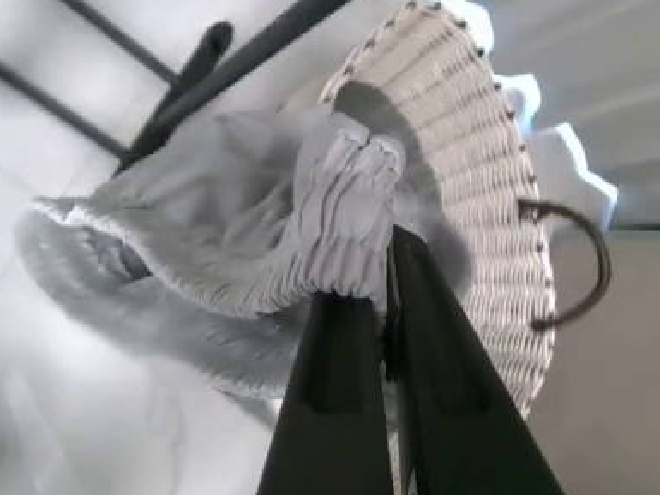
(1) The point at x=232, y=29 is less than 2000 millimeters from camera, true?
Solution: Yes
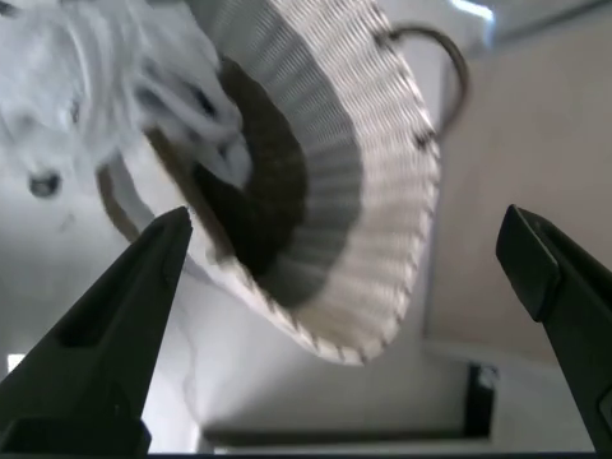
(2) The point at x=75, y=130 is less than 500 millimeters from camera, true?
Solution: Yes
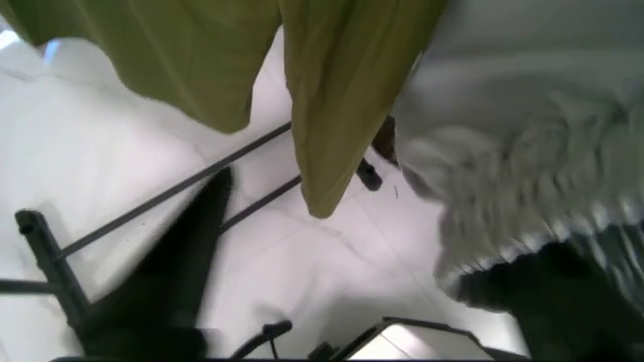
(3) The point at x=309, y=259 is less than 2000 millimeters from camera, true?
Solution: Yes
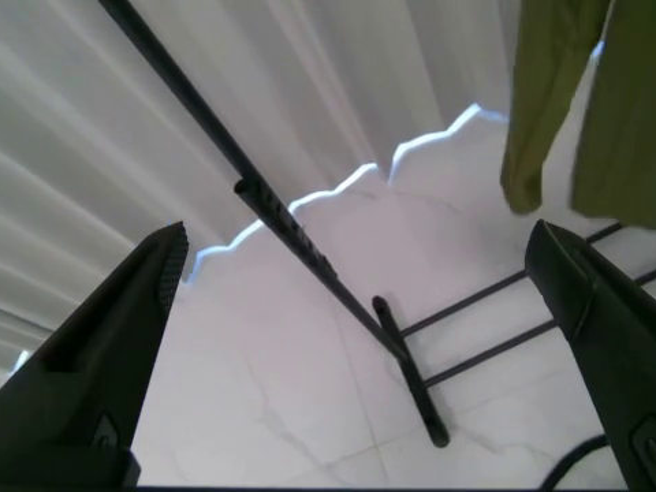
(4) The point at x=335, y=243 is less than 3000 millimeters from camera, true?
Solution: Yes
